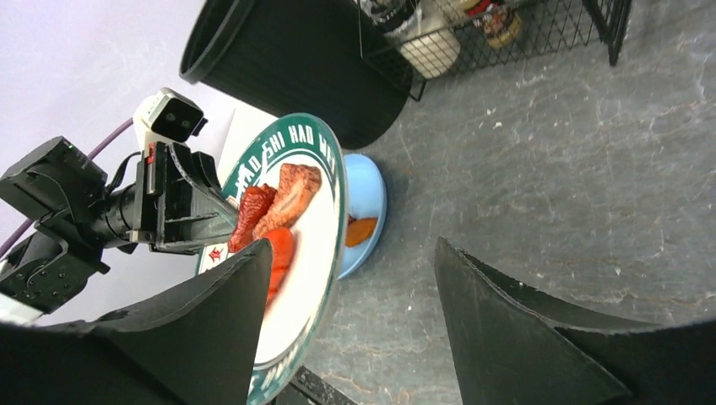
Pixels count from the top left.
Looking down the gripper's axis, the fingertips are behind the blue plate at column 366, row 186 by 11.0 inches.
In the pointing direction, the distance still to close between the jaws and the teal-rimmed white plate at column 296, row 141 is 4.9 inches.
Taken left-right from the claw, the blue plate at column 366, row 186 is located 0.6 inches right.
Compared with the jaws, the teal-rimmed white plate at column 296, row 141 is off to the left.
